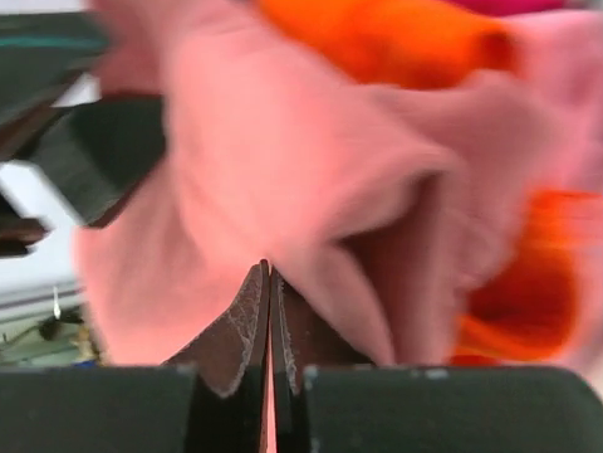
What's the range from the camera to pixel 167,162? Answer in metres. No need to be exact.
roughly 0.23 m
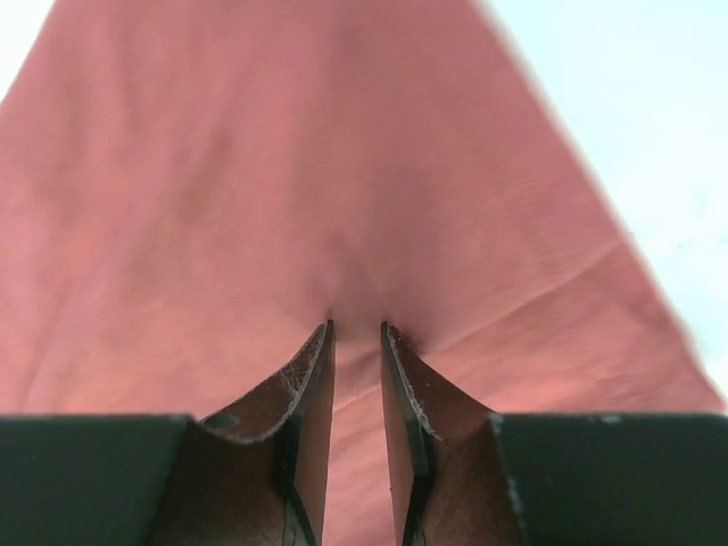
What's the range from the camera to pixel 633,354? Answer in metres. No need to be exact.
roughly 0.15 m
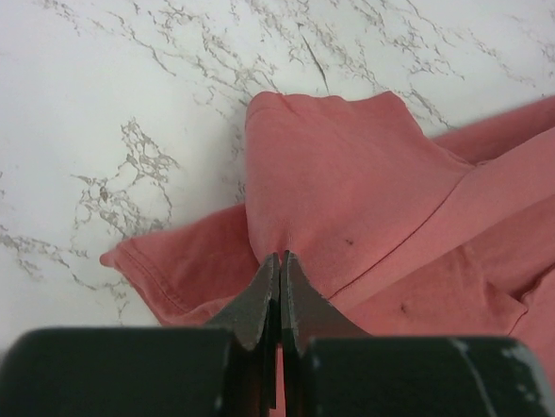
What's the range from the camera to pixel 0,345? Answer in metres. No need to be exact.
roughly 0.21 m
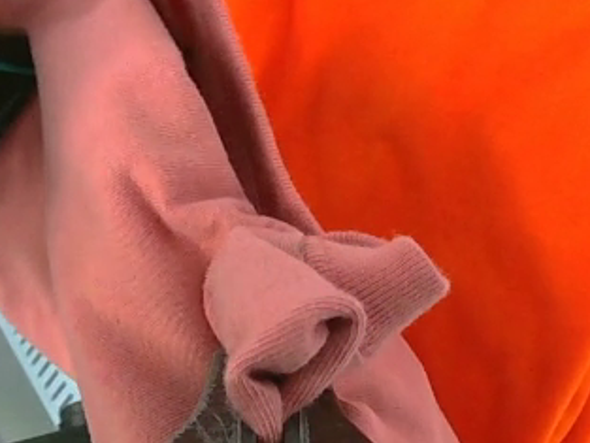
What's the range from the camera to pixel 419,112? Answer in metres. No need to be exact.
roughly 0.27 m
